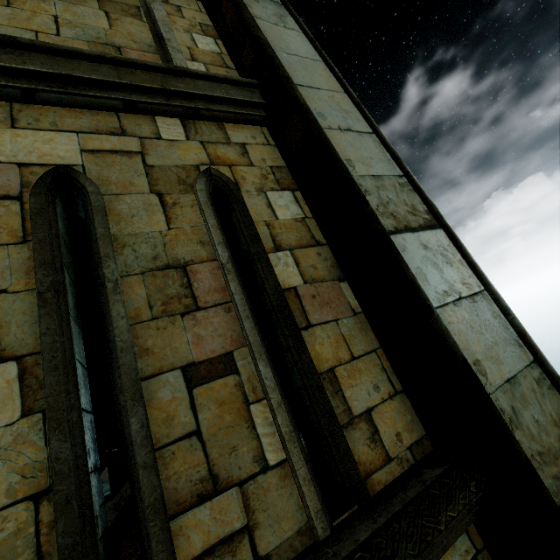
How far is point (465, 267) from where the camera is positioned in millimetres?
2074

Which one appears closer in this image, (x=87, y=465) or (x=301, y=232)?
(x=87, y=465)

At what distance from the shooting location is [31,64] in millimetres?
2016

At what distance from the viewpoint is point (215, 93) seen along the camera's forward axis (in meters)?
2.66

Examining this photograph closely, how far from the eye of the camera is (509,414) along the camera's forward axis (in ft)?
5.04

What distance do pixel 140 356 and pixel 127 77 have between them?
2297 millimetres

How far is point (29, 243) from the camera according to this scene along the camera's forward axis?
1579mm

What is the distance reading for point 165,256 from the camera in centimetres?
184

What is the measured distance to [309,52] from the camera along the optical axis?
2963 millimetres

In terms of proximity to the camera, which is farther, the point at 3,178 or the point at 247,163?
the point at 247,163

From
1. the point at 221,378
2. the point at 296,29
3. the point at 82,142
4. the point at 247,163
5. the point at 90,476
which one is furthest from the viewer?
the point at 296,29

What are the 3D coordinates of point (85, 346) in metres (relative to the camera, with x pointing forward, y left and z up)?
(6.66, 4.63, -1.57)

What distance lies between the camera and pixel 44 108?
2055mm

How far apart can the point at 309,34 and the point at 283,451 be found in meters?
4.01

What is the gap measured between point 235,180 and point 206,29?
2596 mm

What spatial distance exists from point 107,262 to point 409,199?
220cm

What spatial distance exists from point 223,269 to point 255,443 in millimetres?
1070

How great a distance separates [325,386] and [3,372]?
166cm

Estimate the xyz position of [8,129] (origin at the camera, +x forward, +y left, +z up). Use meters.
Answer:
(1.87, 1.82, 1.01)

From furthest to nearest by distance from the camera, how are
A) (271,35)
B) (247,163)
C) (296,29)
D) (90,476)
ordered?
(296,29) → (271,35) → (247,163) → (90,476)

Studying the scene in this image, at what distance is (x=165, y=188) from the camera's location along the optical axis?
210 cm

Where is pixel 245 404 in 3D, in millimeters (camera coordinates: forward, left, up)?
(1580, 195, -704)

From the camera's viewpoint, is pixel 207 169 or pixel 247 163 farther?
pixel 247 163
